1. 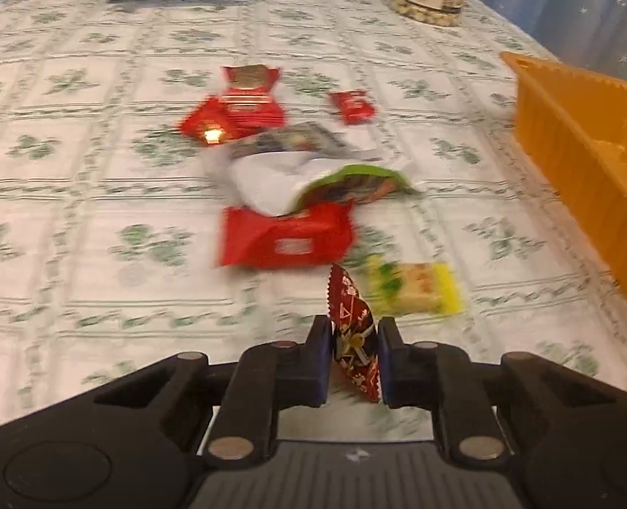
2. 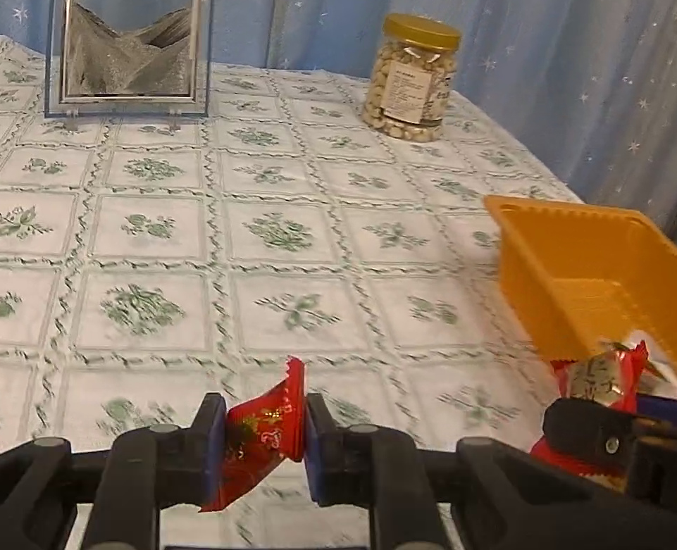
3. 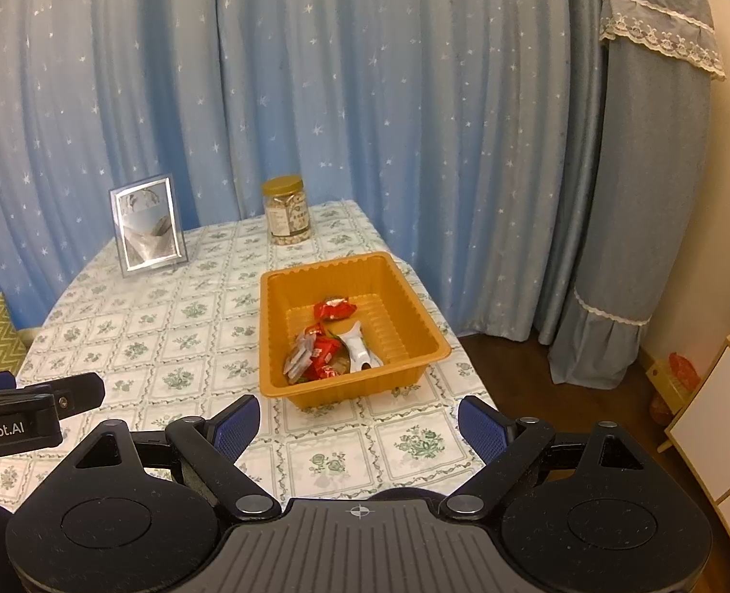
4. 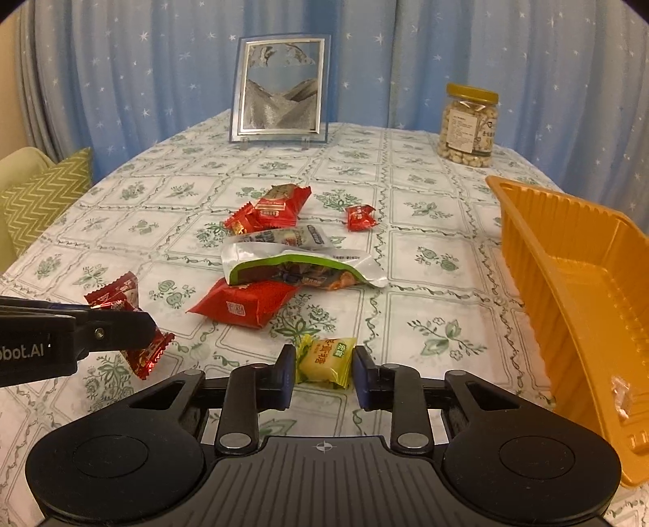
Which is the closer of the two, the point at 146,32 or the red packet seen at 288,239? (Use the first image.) red packet seen at 288,239
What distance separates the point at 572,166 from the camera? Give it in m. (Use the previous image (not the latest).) 1.11
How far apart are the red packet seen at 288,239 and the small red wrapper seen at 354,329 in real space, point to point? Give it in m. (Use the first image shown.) 0.06
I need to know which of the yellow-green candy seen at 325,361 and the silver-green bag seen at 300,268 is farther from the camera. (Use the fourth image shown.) silver-green bag
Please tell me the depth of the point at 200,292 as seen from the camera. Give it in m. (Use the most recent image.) 0.21
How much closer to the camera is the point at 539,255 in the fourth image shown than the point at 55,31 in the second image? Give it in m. 0.29
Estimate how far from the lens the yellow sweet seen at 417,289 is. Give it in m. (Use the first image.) 0.20
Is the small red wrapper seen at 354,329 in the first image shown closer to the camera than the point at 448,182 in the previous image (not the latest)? Yes.
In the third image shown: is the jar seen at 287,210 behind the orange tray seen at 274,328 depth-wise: Yes.
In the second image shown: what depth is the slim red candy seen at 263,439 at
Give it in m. 0.14
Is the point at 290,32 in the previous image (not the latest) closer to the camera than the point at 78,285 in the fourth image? No.
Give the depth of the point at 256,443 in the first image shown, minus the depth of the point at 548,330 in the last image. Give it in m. -0.08
